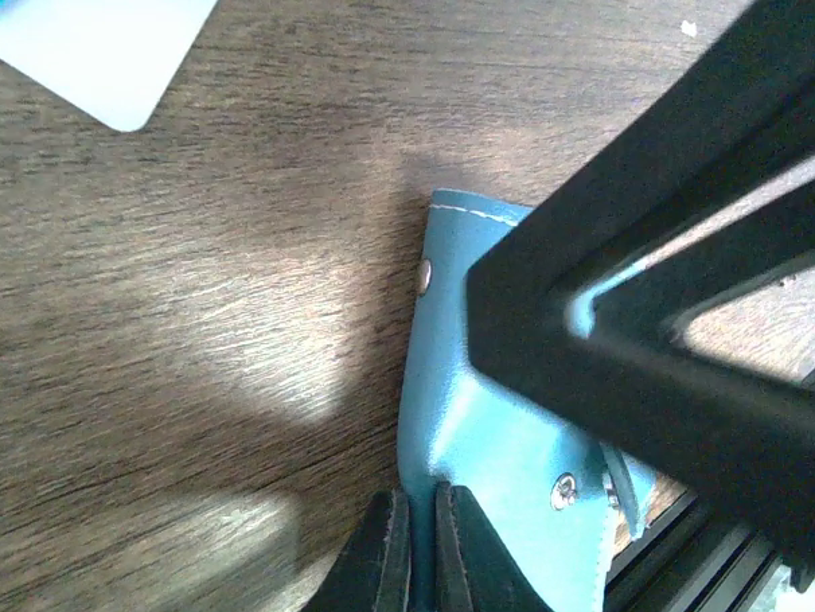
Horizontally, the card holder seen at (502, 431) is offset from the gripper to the right.
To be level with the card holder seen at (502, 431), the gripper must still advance 1 cm.
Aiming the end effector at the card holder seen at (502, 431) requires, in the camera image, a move up.
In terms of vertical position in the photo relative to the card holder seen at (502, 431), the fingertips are further down.
